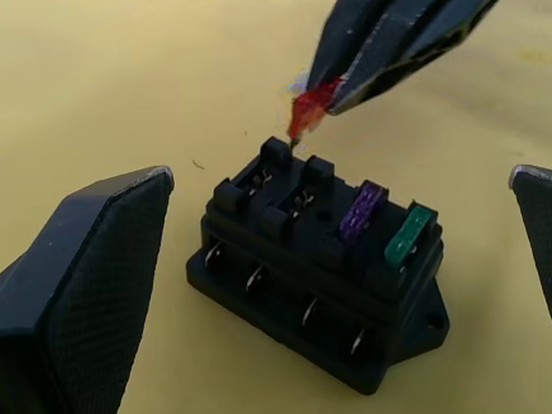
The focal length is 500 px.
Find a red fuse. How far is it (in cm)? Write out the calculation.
Pixel: (308, 110)
Edge pixels: (287, 129), (339, 77)
Size in pixels = √((339 - 287)² + (129 - 77)²) = 74 px
Physical size ≈ 2.0 cm
Distance = focal length × physical size / size in pixels = 500 × 2.0 / 74 = 13.5 cm
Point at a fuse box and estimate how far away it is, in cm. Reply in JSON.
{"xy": [320, 271], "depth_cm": 13.0}
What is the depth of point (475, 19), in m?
0.126
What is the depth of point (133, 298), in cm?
7.9
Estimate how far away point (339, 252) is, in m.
0.126
